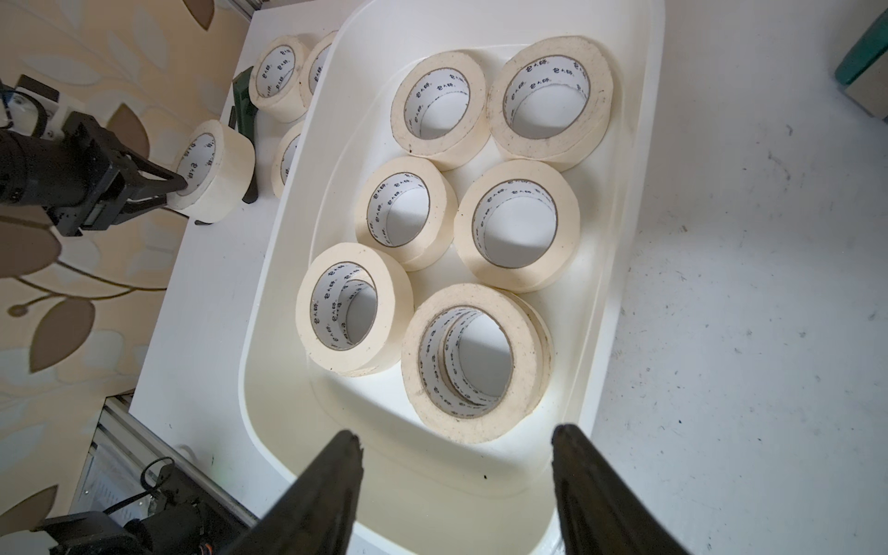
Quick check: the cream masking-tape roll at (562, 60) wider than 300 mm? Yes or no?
no

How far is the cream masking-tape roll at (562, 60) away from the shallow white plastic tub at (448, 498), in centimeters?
40.2 cm

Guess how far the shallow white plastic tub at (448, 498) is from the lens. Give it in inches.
11.6 in

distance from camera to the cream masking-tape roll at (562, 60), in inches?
11.7 in

